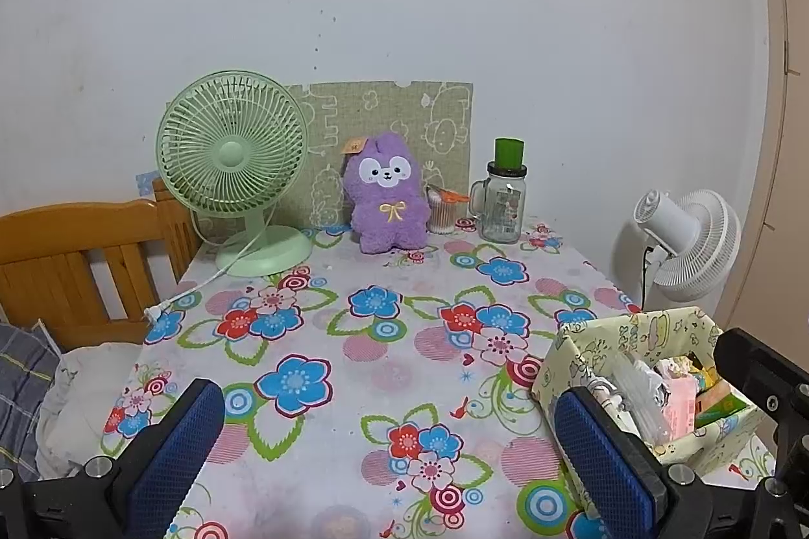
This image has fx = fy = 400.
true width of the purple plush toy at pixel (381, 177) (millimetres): 126
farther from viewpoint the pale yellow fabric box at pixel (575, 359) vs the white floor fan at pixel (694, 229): white floor fan
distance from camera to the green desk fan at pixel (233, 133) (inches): 19.2
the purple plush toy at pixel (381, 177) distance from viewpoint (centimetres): 68.4
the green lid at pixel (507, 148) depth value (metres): 0.657
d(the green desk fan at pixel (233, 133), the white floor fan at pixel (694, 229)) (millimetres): 962
